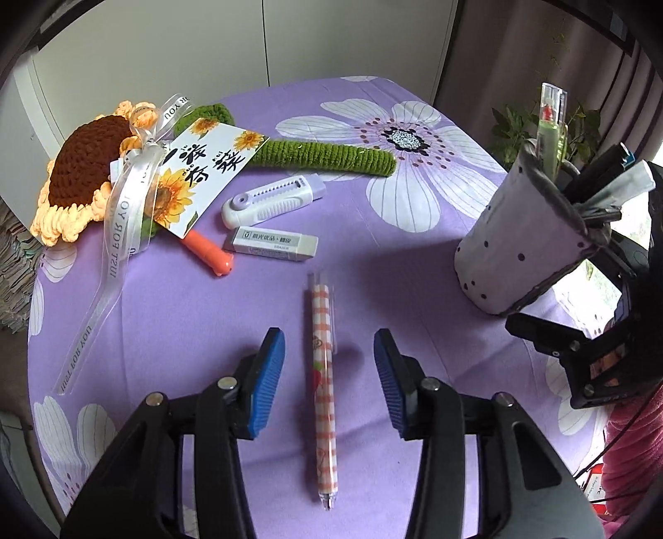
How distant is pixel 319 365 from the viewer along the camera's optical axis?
0.126 m

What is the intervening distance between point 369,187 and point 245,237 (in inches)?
4.23

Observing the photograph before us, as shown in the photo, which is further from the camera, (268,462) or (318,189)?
(318,189)

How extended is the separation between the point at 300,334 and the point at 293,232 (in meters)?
0.066

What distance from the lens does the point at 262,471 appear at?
10.0cm

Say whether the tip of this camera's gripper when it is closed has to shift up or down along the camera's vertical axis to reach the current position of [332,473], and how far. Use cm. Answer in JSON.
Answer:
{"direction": "down", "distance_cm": 6.7}

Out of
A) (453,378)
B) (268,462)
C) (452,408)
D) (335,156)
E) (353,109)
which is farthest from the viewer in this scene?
(353,109)

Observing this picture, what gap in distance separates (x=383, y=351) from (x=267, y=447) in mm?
82

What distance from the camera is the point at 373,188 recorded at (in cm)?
20.0

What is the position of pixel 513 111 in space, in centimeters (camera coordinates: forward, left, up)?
(32.0, -34.4, 30.4)

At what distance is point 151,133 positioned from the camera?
0.537 ft

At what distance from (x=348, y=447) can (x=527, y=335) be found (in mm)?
119

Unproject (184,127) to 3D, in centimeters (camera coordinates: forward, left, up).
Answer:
(19.0, 14.6, 14.1)

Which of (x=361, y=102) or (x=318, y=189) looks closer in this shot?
(x=318, y=189)

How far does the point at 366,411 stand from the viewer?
120 mm

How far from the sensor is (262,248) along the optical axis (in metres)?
0.157

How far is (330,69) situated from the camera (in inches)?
19.02

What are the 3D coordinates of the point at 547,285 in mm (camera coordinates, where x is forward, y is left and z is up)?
(104, -119, -8)

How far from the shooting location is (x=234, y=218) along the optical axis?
164 millimetres

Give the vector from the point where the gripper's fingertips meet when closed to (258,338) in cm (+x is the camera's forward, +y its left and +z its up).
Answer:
(0.7, 4.2, -0.4)

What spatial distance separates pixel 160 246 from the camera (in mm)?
165

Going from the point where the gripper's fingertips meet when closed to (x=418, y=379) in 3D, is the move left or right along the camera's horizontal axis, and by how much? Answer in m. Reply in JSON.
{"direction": "right", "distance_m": 0.031}

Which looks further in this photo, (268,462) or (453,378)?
(453,378)

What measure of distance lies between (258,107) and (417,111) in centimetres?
21.2

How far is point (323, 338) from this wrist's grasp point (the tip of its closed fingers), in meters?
0.006

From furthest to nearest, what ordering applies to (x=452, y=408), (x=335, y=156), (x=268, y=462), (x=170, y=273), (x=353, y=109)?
(x=353, y=109)
(x=335, y=156)
(x=170, y=273)
(x=268, y=462)
(x=452, y=408)

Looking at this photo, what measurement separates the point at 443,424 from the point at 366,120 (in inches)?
11.61
